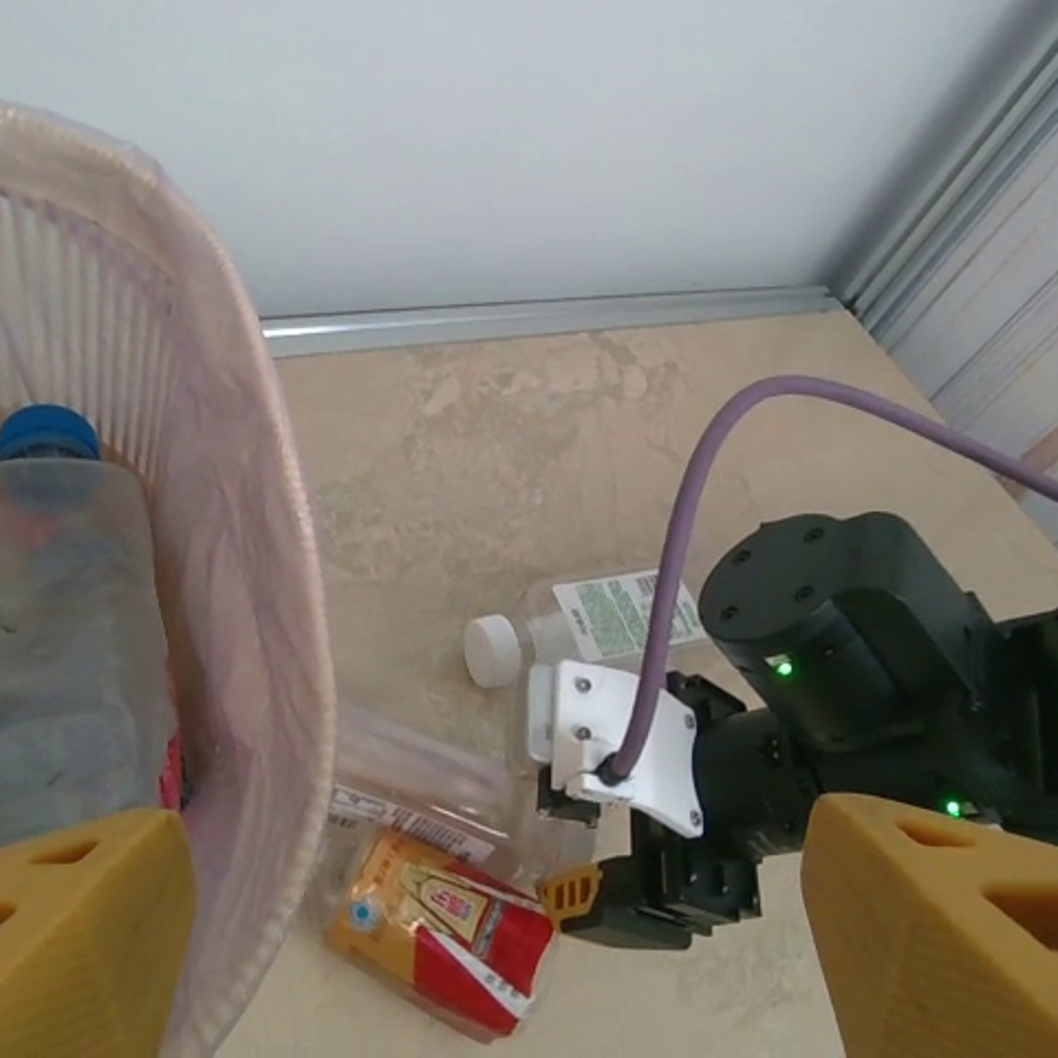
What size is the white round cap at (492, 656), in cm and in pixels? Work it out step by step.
Actual span ≈ 4.1 cm
Edge pixels: (487, 615), (497, 687)
Span in the image = √((497 - 487)² + (687 - 615)²) = 73 px
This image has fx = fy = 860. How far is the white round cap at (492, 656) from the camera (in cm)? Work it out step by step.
Distance = focal length × actual span / span in the image = 860 × 4.1 / 73 = 48.3 cm
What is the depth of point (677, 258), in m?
0.871
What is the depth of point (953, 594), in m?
0.267
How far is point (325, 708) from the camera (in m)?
0.151
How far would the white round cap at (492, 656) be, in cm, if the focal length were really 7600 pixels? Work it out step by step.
Distance = focal length × actual span / span in the image = 7600 × 4.1 / 73 = 426.8 cm
